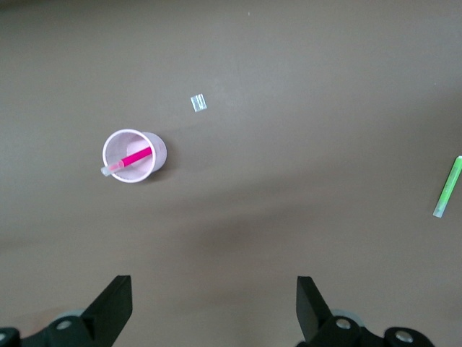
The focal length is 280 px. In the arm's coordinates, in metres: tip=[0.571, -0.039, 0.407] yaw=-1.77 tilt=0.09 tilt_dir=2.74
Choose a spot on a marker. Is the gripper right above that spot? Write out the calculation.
Marker: at (134, 158)
Where the gripper would land: (231, 171)
Error right in the image ≈ -0.175 m
Error up in the image ≈ 0.037 m
Image right, in the arm's axes = (cos(yaw), sin(yaw)) = (cos(-1.77), sin(-1.77)) = (-0.198, -0.980)
Image up, in the arm's axes = (-sin(yaw), cos(yaw)) = (0.980, -0.198)
Move = error right × image right + error up × image up = -0.175 × (-0.198, -0.980) + 0.037 × (0.980, -0.198) = (0.071, 0.164) m
Target = tip + move = (0.571, -0.039) + (0.071, 0.164) = (0.642, 0.125) m
Length of the move = √(0.071² + 0.164²) = 0.179 m
Lined up (within 0.02 m)? 0.179 ≥ 0.02, so no
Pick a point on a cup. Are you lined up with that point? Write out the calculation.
Cup: at (157, 149)
Where the gripper would land: (231, 171)
Error right in the image ≈ -0.132 m
Error up in the image ≈ 0.053 m
Image right, in the arm's axes = (cos(yaw), sin(yaw)) = (cos(-1.77), sin(-1.77)) = (-0.198, -0.980)
Image up, in the arm's axes = (-sin(yaw), cos(yaw)) = (0.980, -0.198)
Move = error right × image right + error up × image up = -0.132 × (-0.198, -0.980) + 0.053 × (0.980, -0.198) = (0.078, 0.119) m
Target = tip + move = (0.571, -0.039) + (0.078, 0.119) = (0.649, 0.080) m
Length of the move = √(0.078² + 0.119²) = 0.142 m
Lined up (within 0.02 m)? 0.142 ≥ 0.02, so no
